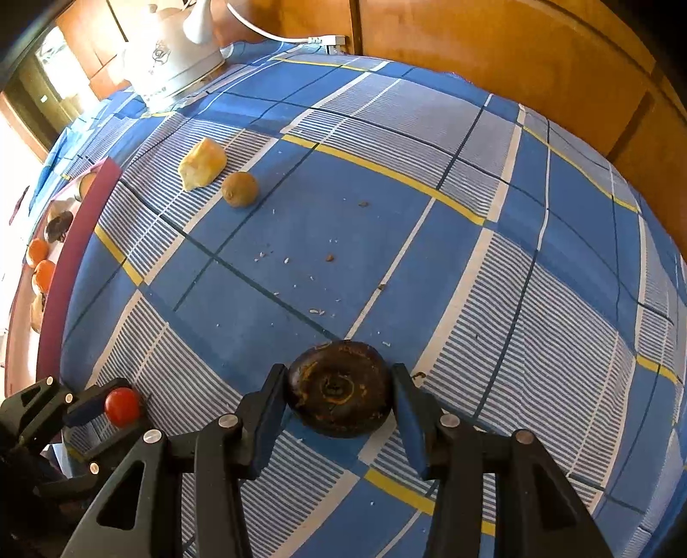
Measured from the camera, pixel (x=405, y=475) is 0.10 m away.
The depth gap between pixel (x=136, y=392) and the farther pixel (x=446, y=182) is 0.03 m.
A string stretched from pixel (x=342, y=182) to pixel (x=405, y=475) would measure 0.17 m.
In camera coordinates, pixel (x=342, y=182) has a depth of 0.16 m.
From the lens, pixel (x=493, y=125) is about 0.17 m away.
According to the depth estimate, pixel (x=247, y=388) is 0.12 m from the camera.
